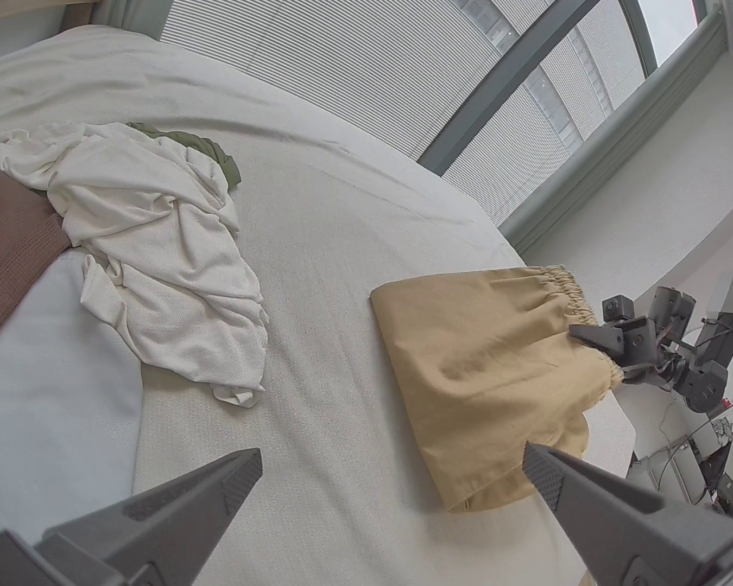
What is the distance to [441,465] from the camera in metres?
0.199

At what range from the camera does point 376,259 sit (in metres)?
0.417

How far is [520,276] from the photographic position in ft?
1.018

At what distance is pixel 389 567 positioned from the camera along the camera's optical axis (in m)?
0.147

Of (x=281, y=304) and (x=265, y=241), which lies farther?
(x=265, y=241)

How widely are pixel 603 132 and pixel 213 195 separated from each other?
203.8 cm

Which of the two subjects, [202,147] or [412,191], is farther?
[412,191]

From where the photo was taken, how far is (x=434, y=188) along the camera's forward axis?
1035mm

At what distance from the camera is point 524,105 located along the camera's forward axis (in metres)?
1.165

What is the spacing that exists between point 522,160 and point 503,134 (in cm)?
23.8

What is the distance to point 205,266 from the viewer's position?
202mm

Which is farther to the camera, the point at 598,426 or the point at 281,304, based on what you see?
the point at 598,426

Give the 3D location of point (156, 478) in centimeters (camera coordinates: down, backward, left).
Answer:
(10.4, -12.1, 12.4)

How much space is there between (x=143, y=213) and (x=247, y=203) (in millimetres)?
162

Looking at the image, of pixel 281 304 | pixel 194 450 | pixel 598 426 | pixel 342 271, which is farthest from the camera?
pixel 598 426

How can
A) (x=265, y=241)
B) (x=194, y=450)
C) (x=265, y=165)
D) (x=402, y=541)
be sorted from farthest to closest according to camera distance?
1. (x=265, y=165)
2. (x=265, y=241)
3. (x=402, y=541)
4. (x=194, y=450)

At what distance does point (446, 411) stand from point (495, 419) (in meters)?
0.042

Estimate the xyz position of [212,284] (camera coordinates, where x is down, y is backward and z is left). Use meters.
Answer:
(-0.008, -0.201, 0.118)

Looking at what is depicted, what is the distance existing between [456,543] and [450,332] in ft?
0.662

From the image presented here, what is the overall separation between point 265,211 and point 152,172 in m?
0.153

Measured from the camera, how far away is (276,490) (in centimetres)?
15.6

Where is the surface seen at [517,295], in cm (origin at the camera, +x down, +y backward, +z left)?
(0.1, -29.5, -17.2)

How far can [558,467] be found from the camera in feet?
0.201
